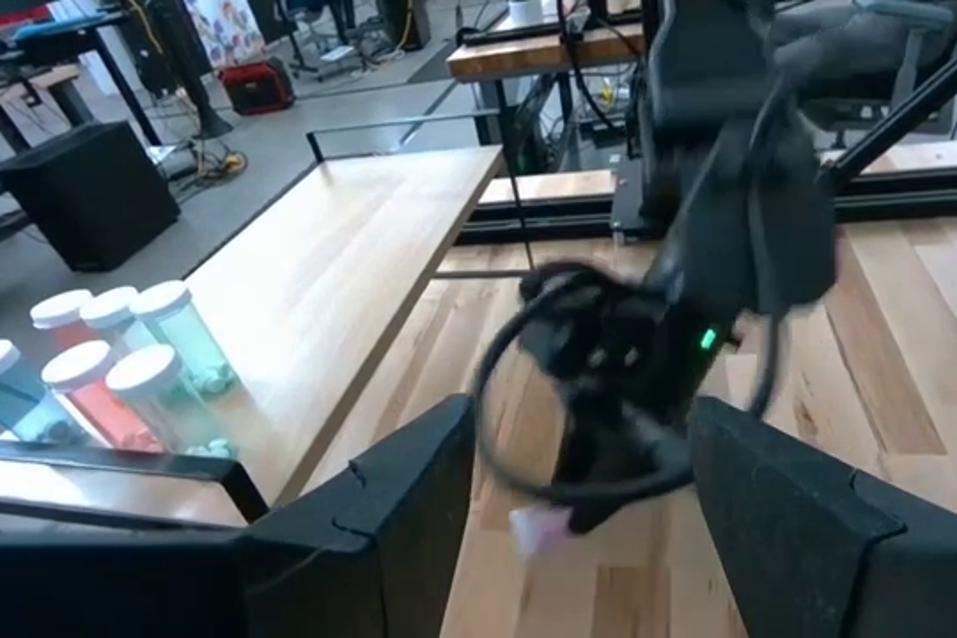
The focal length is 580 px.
Q1. how much distance between gripper fingers and the white cap near (54,312)
Report lengths in inches.
A1. 12.0 in

